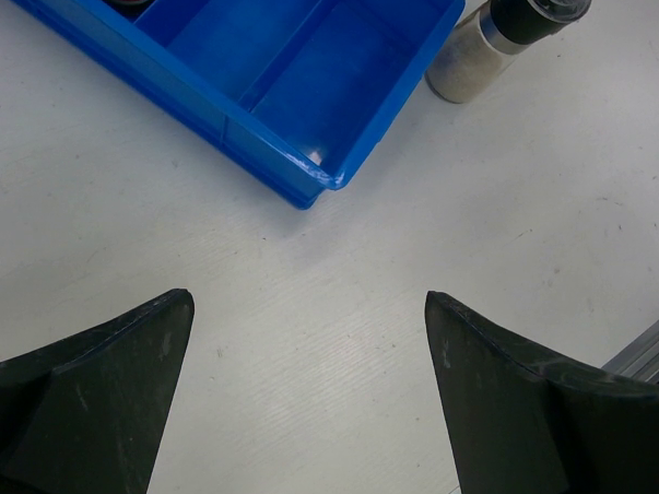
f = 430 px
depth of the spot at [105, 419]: 93 mm
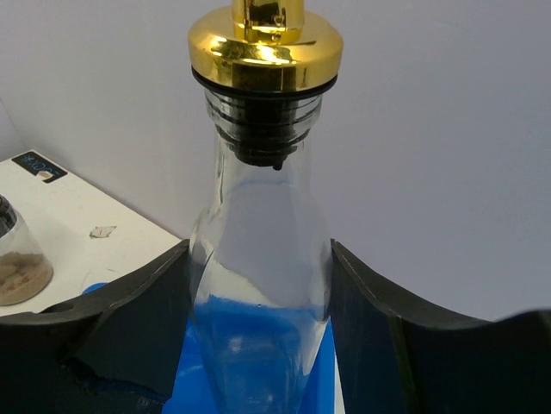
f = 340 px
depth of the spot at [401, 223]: 239 mm
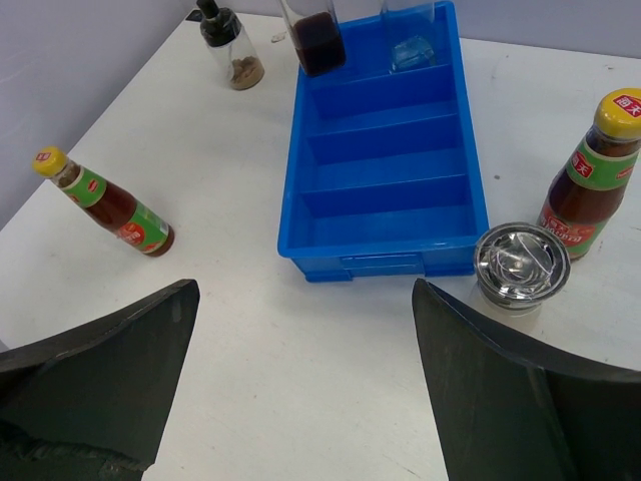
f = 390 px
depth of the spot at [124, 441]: 97 mm
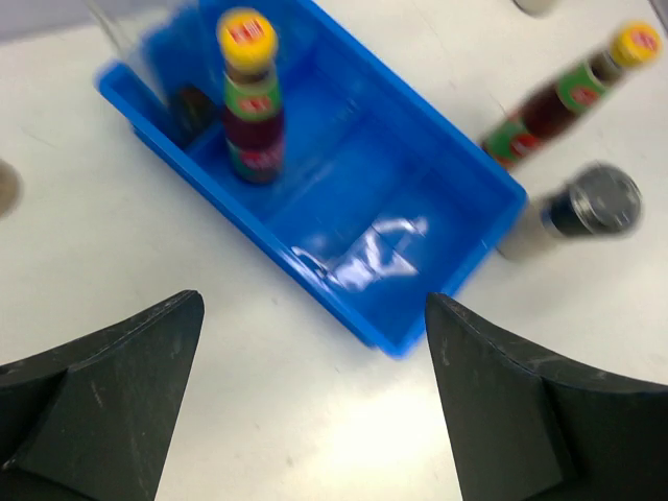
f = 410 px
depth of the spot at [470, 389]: 102 mm
